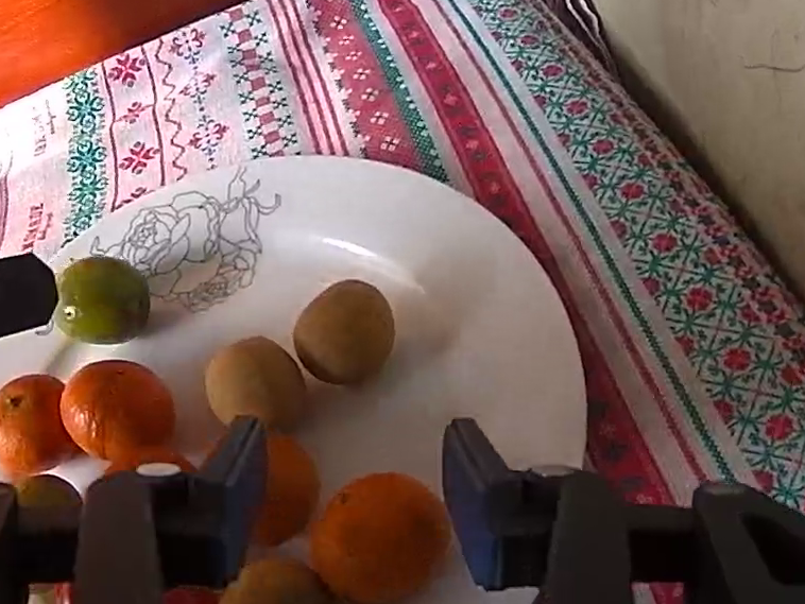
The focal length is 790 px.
(1) If you crop this photo a little at a time from the bottom edge, which of the kiwi located at (345, 333) or the orange fruit located at (380, 535) gets cut off first?
Solution: the orange fruit
(2) To centre the white plate located at (233, 252) in a zoomed-in view, which direction should the image itself be dragged, right or left?
Solution: right
